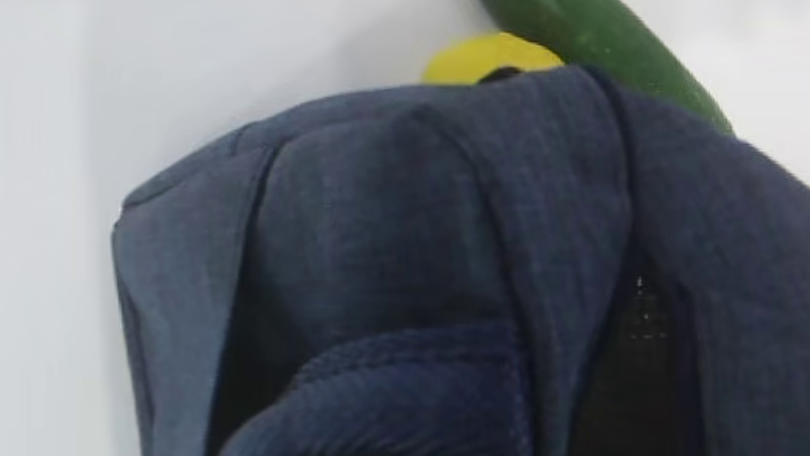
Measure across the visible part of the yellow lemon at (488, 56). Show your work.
Physical size ≈ 5.0 cm
Opposite edges: (424, 70), (540, 46)
Apparent size = √((540 - 424)² + (70 - 46)²) = 118 px
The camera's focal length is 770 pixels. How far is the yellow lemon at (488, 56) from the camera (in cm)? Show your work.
Distance from the camera = focal length × physical size / apparent size = 770 × 5.0 / 118 = 32.6 cm
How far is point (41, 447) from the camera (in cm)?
23.9
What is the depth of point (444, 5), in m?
0.31
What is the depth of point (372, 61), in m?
0.29
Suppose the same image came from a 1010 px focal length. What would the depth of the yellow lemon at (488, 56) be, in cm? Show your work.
Distance from the camera = focal length × physical size / apparent size = 1010 × 5.0 / 118 = 42.8 cm
